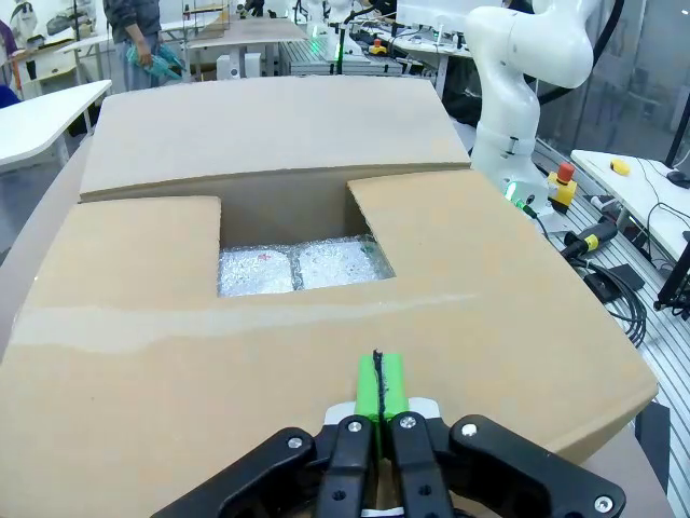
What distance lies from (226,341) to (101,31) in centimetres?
417.5

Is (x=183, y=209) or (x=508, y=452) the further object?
(x=183, y=209)

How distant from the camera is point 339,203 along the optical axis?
0.325 metres

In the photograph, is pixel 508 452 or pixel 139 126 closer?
pixel 508 452

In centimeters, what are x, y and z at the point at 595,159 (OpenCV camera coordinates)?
(69.0, -28.4, 88.9)

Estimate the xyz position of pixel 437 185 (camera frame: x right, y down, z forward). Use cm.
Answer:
(7.6, -6.4, 30.9)

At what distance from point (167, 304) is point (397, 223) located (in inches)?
6.14

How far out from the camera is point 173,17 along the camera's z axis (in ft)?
9.602

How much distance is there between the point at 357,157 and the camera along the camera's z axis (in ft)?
1.028

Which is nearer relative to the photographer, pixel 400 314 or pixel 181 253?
pixel 400 314

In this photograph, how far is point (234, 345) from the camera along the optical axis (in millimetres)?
166

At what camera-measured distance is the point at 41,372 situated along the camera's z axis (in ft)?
0.445

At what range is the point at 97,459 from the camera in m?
0.112

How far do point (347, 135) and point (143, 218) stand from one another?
18.0cm

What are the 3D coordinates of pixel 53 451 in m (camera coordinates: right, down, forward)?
(-0.114, 0.074, 0.109)

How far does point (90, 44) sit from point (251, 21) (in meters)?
1.258

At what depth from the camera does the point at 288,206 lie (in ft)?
1.039

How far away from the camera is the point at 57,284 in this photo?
18.2 centimetres

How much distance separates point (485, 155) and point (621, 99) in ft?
8.749

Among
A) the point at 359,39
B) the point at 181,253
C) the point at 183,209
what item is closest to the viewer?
the point at 181,253

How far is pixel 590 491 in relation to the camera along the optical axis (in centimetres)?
6.1

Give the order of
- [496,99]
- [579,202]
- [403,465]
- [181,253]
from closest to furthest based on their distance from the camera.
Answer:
[403,465]
[181,253]
[496,99]
[579,202]

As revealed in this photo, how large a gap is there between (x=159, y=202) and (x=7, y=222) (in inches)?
100.44
